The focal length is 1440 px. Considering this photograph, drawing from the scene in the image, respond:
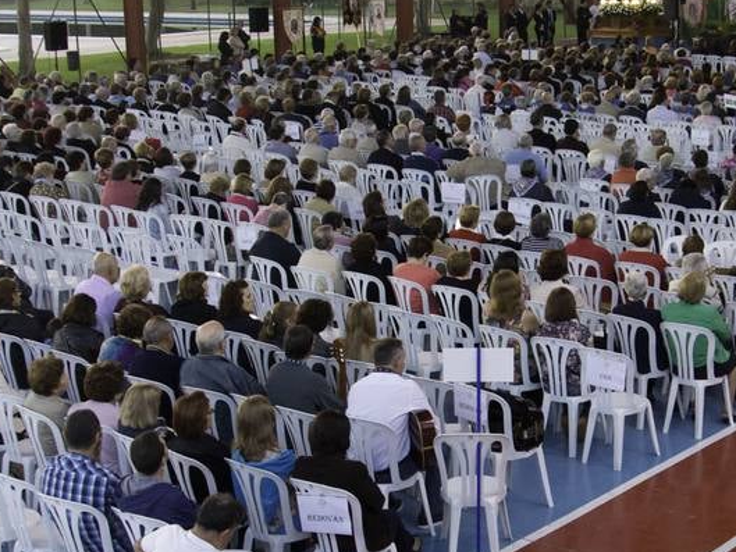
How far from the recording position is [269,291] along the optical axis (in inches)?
396

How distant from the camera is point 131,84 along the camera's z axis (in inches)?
826

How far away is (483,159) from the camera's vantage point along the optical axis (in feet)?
46.0

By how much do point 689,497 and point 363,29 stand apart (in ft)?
85.6

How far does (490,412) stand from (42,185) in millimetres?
6545

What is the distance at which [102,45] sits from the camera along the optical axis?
106 feet

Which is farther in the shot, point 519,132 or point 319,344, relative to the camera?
point 519,132

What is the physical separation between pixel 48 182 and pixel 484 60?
39.8ft

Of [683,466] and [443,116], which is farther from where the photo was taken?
[443,116]

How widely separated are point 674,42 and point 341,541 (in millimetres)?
27527

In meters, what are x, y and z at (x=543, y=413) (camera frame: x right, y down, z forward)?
(1.03, 0.81, 8.45)

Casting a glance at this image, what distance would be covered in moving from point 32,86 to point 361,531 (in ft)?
53.8

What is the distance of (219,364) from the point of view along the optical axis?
7.74 m

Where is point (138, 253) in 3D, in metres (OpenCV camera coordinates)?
(-1.69, -0.15, 11.22)

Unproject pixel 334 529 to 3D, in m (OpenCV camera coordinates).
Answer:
(-0.15, 1.10, 6.27)

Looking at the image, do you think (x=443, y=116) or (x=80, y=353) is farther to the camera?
(x=443, y=116)

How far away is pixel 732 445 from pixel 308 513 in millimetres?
3528

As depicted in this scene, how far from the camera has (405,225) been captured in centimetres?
1133

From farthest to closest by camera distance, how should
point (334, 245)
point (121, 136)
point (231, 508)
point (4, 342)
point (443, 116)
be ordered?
point (443, 116) > point (121, 136) > point (334, 245) > point (4, 342) > point (231, 508)

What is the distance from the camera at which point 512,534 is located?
753cm

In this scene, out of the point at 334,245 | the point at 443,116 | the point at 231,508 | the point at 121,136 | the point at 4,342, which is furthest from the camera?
the point at 443,116

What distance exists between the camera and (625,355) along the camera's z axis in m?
8.52

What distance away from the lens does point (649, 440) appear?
29.4 ft
